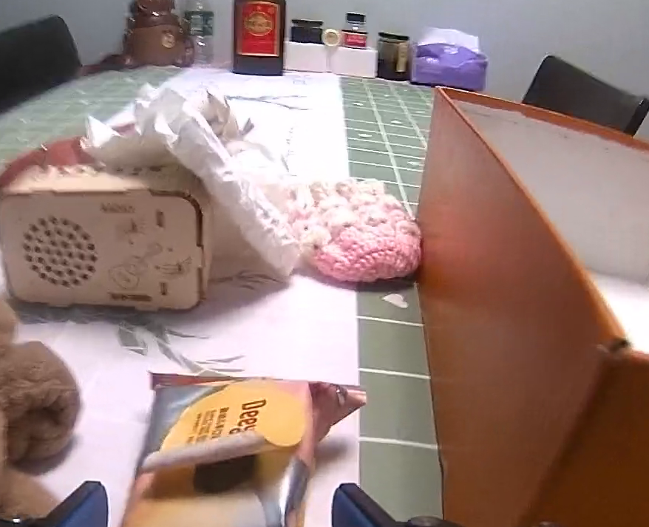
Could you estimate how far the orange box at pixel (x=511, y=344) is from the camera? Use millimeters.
Approximately 169 mm.
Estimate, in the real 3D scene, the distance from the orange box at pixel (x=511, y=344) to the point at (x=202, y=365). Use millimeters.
Around 152 mm, point to point.
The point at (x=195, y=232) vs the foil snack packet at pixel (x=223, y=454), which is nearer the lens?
Should be the foil snack packet at pixel (x=223, y=454).
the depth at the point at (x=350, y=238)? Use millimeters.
Its depth is about 342 mm.
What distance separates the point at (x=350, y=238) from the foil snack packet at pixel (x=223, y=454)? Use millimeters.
Somewhere around 225 mm.
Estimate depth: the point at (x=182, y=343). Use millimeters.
Around 273 mm.
